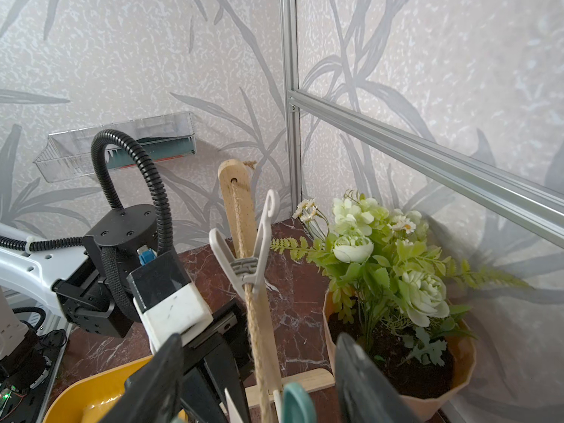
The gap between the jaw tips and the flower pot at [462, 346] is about 16.2 inches.
